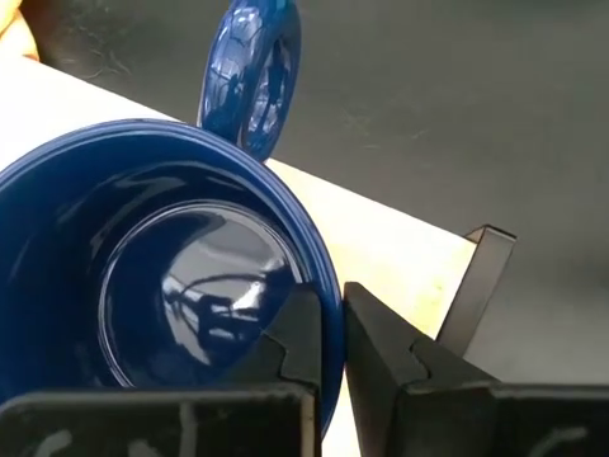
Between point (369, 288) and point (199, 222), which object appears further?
point (369, 288)

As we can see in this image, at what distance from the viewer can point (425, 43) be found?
319mm

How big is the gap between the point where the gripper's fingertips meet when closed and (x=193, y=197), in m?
0.06

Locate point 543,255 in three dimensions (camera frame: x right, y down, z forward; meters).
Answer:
(0.171, 0.020, 0.297)

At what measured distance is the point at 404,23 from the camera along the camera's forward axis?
32.1cm

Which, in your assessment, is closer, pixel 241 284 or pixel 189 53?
pixel 241 284

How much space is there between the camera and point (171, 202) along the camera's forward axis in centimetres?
13.4

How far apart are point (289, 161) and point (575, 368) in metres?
0.25

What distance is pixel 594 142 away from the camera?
0.986 feet

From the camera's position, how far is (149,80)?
33.7cm

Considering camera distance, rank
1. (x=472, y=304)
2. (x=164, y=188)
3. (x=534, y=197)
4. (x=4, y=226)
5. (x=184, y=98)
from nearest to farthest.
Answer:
1. (x=4, y=226)
2. (x=164, y=188)
3. (x=472, y=304)
4. (x=534, y=197)
5. (x=184, y=98)

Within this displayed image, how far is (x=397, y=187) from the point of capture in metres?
0.31

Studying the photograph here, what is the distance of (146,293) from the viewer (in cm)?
13.6

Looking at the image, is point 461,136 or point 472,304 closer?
point 472,304

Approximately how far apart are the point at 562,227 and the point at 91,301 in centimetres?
30.5

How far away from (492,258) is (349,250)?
56 mm

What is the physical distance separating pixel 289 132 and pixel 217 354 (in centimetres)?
22.2

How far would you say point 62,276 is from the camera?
0.13 m

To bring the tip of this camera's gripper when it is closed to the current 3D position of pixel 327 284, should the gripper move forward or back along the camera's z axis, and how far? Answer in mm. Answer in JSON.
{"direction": "back", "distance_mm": 18}

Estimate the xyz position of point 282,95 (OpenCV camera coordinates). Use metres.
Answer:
(-0.008, -0.045, 0.139)

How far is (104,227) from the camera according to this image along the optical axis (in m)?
0.13

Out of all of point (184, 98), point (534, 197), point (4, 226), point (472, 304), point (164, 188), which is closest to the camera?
point (4, 226)

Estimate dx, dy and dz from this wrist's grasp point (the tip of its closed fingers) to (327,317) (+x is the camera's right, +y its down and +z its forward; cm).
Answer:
(-0.2, 0.0, -1.9)

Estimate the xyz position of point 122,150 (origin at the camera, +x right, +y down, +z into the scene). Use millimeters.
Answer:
(-48, -20, 106)

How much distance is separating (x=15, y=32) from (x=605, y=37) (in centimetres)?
47.8

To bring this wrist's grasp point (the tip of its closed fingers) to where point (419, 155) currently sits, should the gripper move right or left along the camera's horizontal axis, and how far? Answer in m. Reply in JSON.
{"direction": "right", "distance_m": 0.079}

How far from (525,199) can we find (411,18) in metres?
0.16
